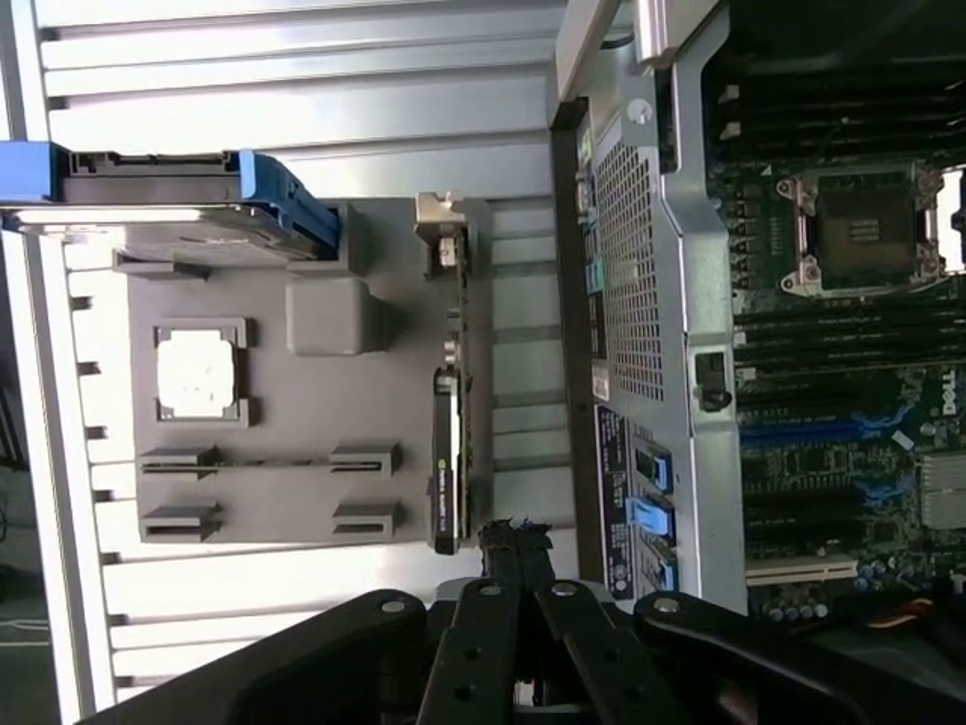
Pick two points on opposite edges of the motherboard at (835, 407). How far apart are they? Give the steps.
True span ≈ 31.1 cm
Endpoints: (835, 77), (835, 606)
Apparent span = 606 - 77 = 529 px
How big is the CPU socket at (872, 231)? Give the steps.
True span ≈ 8.1 cm
Endpoints: (795, 235), (936, 228)
Apparent span = √((936 - 795)² + (235 - 228)²) = 141 px
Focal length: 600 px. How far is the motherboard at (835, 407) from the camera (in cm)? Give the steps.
Depth = focal length × true span / apparent span = 600 × 31.1 / 529 = 35.3 cm
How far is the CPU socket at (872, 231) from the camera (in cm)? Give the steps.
Depth = focal length × true span / apparent span = 600 × 8.1 / 141 = 34.5 cm
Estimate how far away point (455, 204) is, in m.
0.24
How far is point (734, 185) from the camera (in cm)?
34.2
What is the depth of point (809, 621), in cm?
35.3
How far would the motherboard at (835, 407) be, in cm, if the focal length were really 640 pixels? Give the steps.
Depth = focal length × true span / apparent span = 640 × 31.1 / 529 = 37.6 cm
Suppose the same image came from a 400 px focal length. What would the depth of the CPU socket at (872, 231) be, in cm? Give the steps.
Depth = focal length × true span / apparent span = 400 × 8.1 / 141 = 23.0 cm
